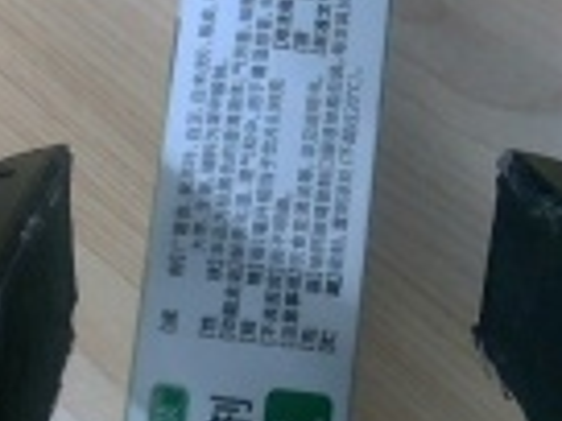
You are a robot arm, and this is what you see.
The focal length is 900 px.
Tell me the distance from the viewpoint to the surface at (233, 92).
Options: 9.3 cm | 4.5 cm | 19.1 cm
9.3 cm
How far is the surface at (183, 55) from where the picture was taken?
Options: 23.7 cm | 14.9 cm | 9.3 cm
9.3 cm
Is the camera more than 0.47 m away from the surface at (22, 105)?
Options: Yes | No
No
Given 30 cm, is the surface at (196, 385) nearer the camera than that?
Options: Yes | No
Yes
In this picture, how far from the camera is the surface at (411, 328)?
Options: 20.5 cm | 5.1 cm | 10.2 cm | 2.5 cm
20.5 cm
